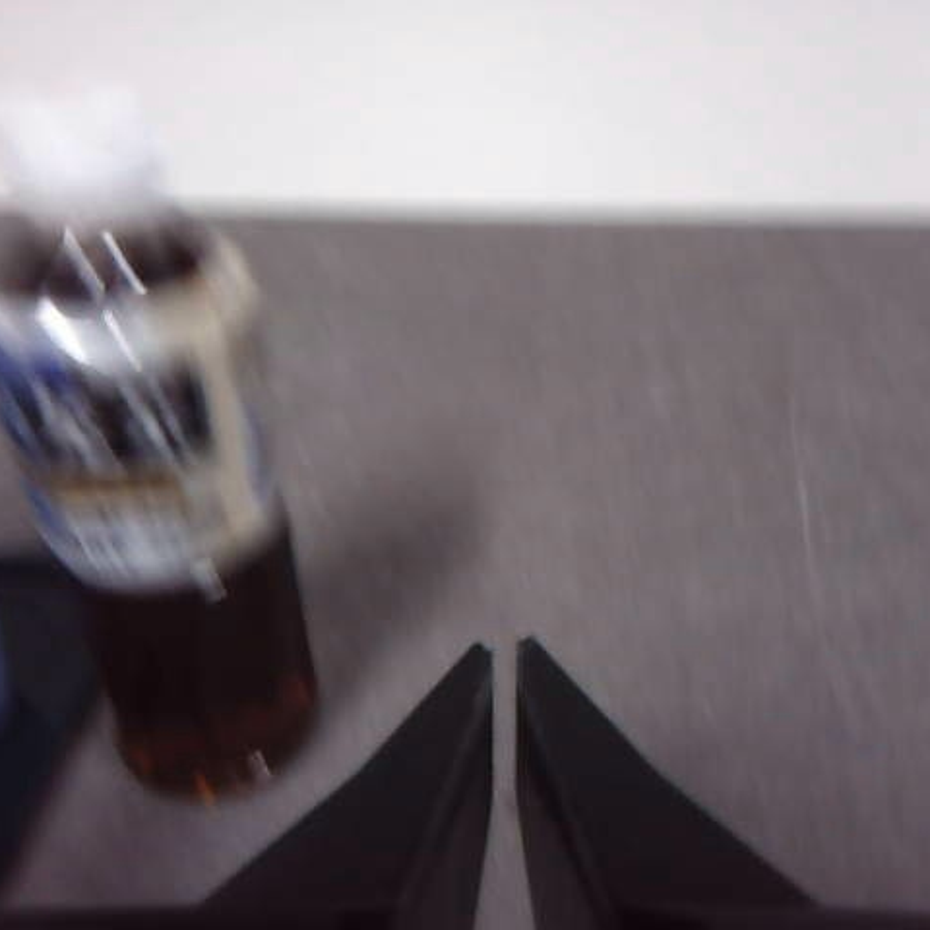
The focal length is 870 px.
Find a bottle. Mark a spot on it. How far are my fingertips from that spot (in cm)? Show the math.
Where the fingertips would meet: at (506, 671), depth: about 12.3 cm
Bottle: at (117, 334), depth: about 18.0 cm
Ahead = object depth - fingertip depth = 18.0 - 12.3 = 5.7 cm
Right of the fingertips: about -7.9 cm
Down from the fingertips: about -5.6 cm
Distance = sqrt(ahead^2 + right^2 + down^2) = sqrt(5.7^2 + (-7.9)^2 + (-5.6)^2) = 11.2 cm
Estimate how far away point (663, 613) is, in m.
0.344
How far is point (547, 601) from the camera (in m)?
0.347
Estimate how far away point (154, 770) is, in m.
0.270
